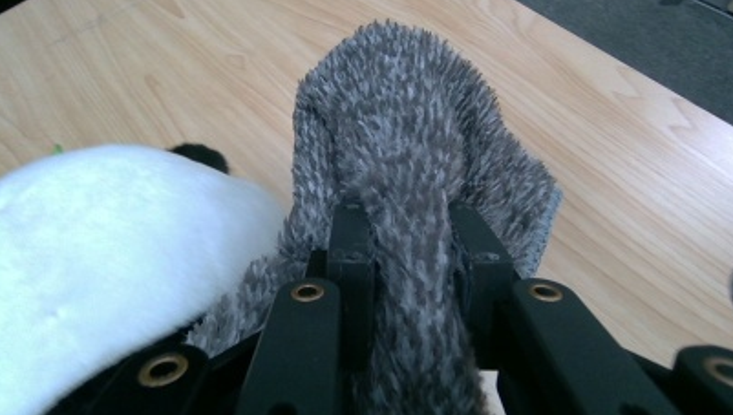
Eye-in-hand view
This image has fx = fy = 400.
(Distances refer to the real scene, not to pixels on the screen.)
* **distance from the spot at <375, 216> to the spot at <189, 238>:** 7.3 centimetres
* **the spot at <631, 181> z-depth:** 23.4 centimetres
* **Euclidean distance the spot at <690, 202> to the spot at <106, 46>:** 42.5 centimetres
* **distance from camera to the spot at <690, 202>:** 22.7 centimetres
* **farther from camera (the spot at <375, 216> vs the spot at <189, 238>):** The spot at <189, 238>
